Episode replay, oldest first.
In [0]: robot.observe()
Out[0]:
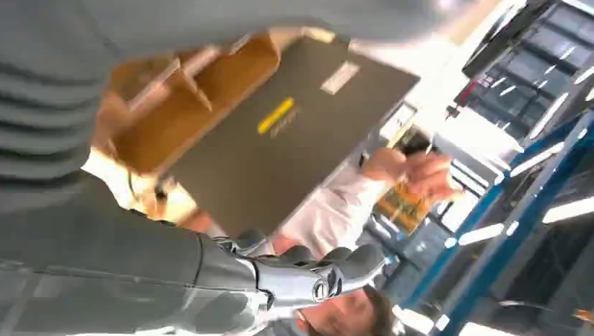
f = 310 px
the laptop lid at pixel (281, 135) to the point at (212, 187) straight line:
12.4 centimeters
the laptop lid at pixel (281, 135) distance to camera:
46.1 centimeters
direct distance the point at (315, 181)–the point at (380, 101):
15.4 centimeters
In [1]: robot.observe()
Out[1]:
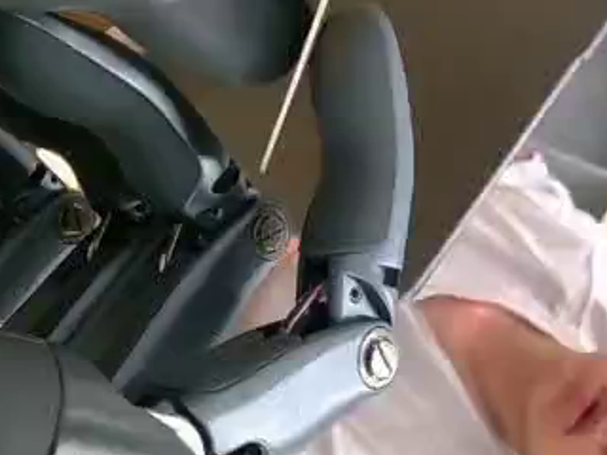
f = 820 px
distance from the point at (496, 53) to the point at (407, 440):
38.6 centimeters
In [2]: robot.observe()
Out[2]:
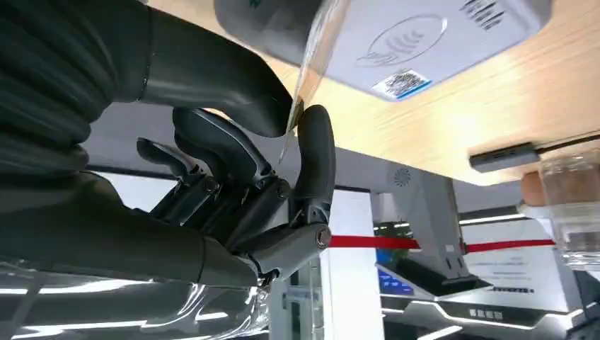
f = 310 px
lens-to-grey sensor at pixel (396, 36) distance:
13.4 centimeters
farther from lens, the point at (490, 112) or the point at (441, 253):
The point at (441, 253)
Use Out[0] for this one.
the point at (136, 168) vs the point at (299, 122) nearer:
The point at (136, 168)
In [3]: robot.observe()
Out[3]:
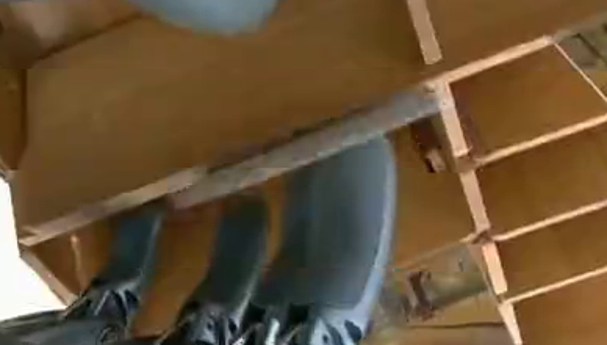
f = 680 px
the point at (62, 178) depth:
16.1 centimeters
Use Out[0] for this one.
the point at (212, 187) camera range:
43.7 centimeters
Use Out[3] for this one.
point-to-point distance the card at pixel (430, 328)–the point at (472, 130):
5.0 centimeters
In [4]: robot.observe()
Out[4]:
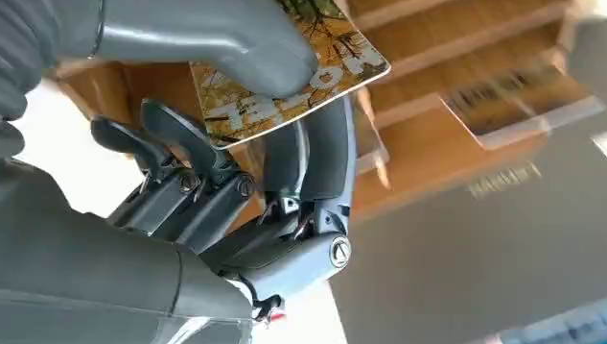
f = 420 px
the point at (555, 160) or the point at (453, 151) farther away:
The point at (555, 160)
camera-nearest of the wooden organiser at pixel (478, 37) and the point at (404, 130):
The wooden organiser at pixel (478, 37)
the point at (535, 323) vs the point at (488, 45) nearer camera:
The point at (488, 45)
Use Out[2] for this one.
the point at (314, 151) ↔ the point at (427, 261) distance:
138.0 centimeters
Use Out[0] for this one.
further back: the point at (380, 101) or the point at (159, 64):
The point at (380, 101)
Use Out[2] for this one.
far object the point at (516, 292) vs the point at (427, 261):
The point at (516, 292)
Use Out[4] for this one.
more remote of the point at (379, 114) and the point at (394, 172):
The point at (394, 172)
